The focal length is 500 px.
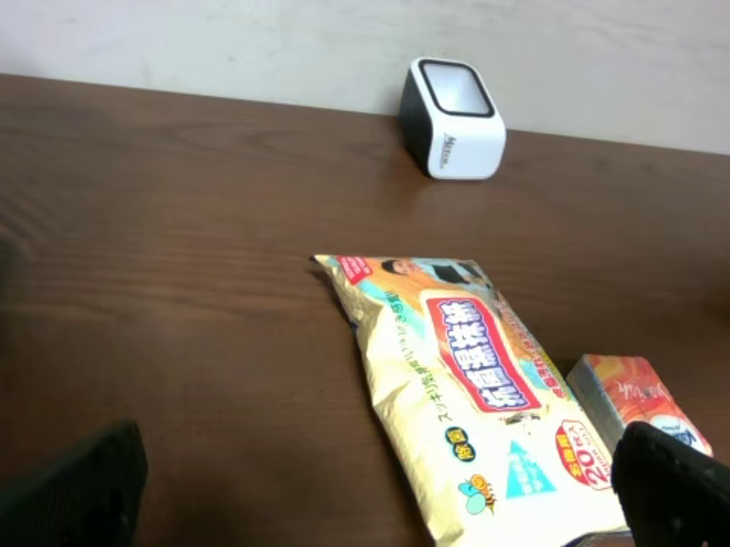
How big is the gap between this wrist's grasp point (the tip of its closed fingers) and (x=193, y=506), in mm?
166

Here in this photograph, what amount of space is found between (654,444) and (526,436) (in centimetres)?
17.9

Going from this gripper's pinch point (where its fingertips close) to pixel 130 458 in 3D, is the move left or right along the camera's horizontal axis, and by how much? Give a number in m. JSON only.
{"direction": "left", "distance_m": 0.045}

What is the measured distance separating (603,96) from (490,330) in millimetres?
522

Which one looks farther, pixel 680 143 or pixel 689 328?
pixel 680 143

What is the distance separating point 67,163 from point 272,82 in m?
0.245

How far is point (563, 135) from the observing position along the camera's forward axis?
695 mm

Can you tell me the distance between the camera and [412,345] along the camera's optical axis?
282mm

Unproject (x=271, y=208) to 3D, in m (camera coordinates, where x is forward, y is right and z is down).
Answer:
(0.412, -0.077, -0.053)

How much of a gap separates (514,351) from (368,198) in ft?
0.711

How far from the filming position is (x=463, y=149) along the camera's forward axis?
490 millimetres

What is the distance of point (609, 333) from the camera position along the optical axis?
0.380 m

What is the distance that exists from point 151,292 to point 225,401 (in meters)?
0.096

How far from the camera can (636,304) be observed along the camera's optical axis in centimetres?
41.8

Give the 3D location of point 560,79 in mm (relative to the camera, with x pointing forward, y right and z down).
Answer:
(636, 255, -253)

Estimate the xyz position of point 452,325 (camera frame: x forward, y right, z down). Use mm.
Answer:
(296, 53, 32)

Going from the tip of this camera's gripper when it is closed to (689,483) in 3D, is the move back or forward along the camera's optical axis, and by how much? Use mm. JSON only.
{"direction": "back", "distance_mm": 23}

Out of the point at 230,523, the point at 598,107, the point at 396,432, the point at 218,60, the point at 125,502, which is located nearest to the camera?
the point at 125,502

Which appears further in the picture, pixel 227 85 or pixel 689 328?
pixel 227 85

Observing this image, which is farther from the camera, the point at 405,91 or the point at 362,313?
the point at 405,91

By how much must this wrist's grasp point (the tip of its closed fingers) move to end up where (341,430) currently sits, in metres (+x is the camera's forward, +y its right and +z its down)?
(0.173, -0.014, 0.051)

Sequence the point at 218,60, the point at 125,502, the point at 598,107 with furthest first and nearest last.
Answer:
the point at 598,107
the point at 218,60
the point at 125,502

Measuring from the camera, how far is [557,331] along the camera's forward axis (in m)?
0.368

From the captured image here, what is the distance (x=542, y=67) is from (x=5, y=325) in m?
0.619

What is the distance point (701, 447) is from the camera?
27.3 centimetres

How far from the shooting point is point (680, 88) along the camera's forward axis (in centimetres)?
68.5

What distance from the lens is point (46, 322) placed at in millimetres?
281
